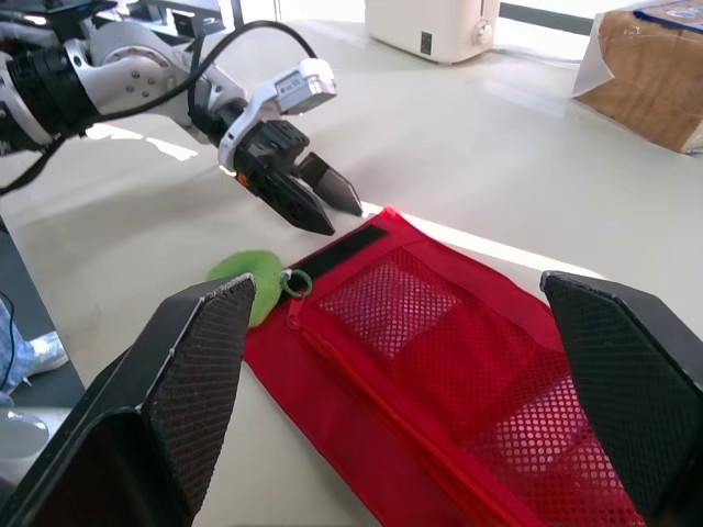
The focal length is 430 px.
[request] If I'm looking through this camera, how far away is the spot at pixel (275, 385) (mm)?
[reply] 263 millimeters.
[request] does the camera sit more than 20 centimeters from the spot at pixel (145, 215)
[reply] Yes.
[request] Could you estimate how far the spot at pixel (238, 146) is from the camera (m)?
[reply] 0.328 meters.
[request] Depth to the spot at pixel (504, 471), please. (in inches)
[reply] 8.5 inches.
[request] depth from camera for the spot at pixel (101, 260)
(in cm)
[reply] 35.8 centimeters.
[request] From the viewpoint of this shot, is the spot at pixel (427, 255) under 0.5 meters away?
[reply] Yes.
